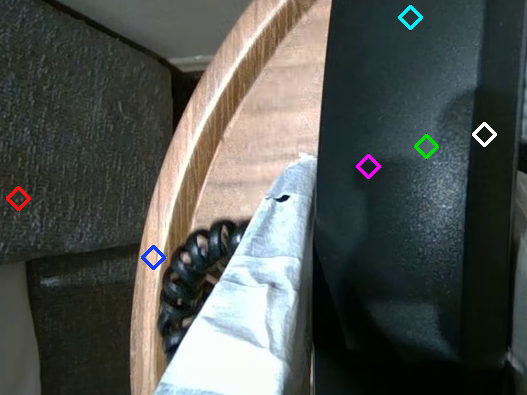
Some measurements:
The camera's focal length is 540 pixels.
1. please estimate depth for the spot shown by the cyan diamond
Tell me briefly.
83 millimetres from the camera.
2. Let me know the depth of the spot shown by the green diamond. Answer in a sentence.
The depth is 80 millimetres.
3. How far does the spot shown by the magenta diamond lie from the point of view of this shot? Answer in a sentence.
The spot shown by the magenta diamond sits about 87 millimetres away.
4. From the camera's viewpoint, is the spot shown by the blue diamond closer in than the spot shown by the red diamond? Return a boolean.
True
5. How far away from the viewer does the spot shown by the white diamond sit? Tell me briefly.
Somewhere near 78 millimetres.
